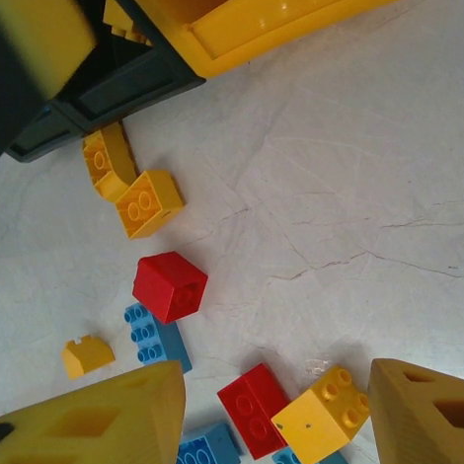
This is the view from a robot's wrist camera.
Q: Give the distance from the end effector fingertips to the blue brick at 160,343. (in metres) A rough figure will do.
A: Straight-line range from the fingertips to the blue brick at 160,343: 0.22 m.
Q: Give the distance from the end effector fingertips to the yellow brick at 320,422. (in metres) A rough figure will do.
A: Straight-line range from the fingertips to the yellow brick at 320,422: 0.13 m.
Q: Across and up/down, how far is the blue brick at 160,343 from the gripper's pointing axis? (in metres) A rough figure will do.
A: To center the blue brick at 160,343 on the tool axis, the gripper moves 0.08 m to the left and 0.13 m down.
